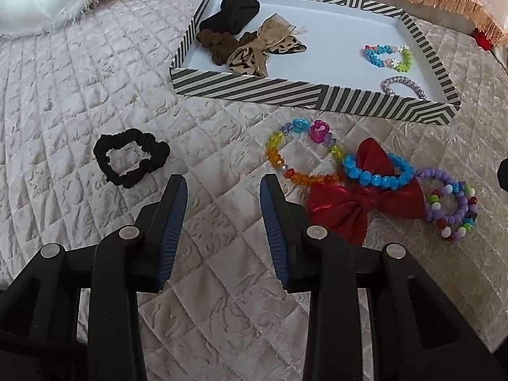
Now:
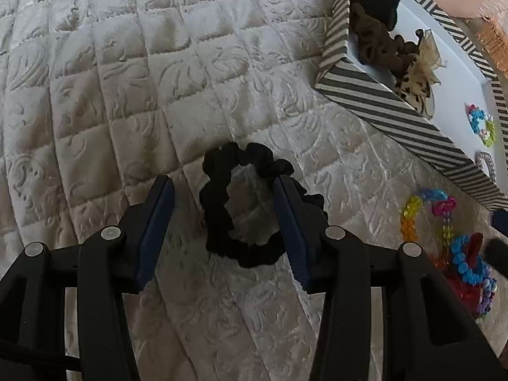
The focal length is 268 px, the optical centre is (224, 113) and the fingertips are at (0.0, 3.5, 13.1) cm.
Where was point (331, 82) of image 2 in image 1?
[178, 84]
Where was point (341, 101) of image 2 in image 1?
[194, 93]
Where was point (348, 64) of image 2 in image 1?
[178, 69]
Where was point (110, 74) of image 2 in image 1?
[68, 123]
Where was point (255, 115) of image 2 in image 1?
[138, 119]
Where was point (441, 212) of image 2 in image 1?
[322, 138]
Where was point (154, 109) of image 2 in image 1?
[90, 132]
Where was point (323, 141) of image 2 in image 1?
[183, 119]
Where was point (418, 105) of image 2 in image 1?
[252, 71]
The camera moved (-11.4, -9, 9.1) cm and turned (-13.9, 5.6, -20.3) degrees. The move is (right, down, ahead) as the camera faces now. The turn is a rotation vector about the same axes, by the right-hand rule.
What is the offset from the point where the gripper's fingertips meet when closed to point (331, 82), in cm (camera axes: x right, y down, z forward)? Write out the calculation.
In image 1: (178, 84)
Lens distortion: small
With the camera's turn undone = (178, 84) rotated by (13.9, -5.6, 20.3) degrees = (173, -6)
Disparity in x = 173 - 331 = -158 px
Pixels from centre = 173 - 224 = -51 px
Depth = (focal length * move right - pixels from centre * move ahead) / disparity = (268 * (-11.4) - (-51) * 9.1) / (-158) = (-3055.2 - (-464.1)) / (-158) = -2591.1 / (-158) = 16.4 cm
Right of the camera: about 7.0 cm
Down from the camera: about -2.0 cm
From the fingertips = (right, down, depth) - fingertips = (7.0, -2.0, 16.4) - (0.0, 3.5, 13.1) = (7.0, -5.5, 3.3) cm
Between the fingers? no
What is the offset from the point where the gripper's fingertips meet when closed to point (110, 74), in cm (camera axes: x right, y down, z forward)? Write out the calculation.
In image 1: (68, 123)
Lens distortion: too large to triangulate
Depth: about 13.9 cm
Right of the camera: about -6.4 cm
Down from the camera: about -2.1 cm
From the fingertips = (right, down, depth) - fingertips = (-6.4, -2.1, 13.9) - (0.0, 3.5, 13.1) = (-6.4, -5.6, 0.8) cm
Between the fingers? no
